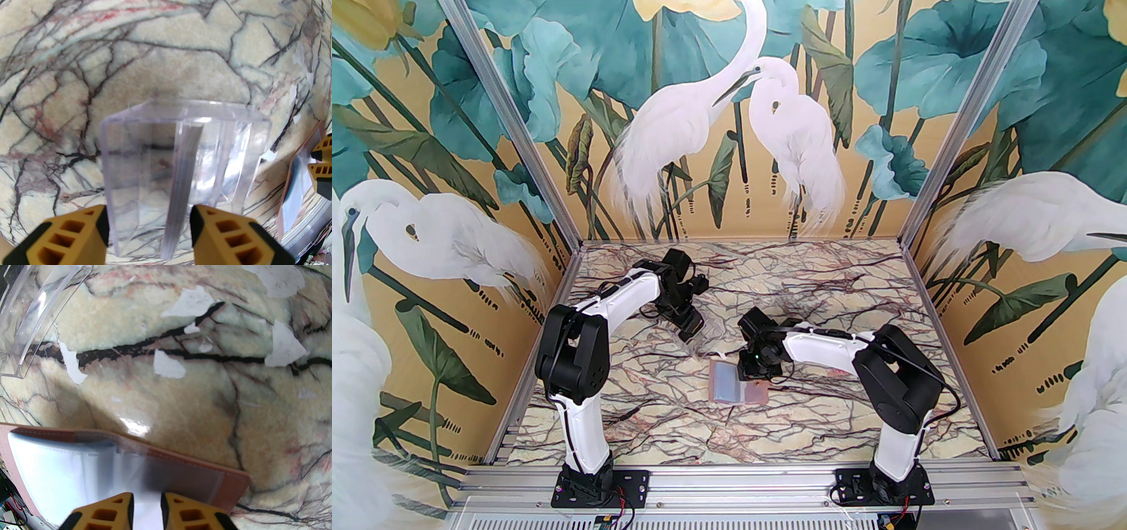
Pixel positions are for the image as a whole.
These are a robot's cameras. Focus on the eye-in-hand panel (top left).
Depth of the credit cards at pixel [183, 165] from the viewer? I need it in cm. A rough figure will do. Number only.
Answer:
7
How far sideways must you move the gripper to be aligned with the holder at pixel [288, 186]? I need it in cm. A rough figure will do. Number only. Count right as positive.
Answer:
+15
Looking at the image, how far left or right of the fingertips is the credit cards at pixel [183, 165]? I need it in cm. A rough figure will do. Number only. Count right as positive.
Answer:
+2
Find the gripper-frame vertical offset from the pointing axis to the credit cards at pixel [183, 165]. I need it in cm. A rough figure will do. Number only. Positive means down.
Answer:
-3
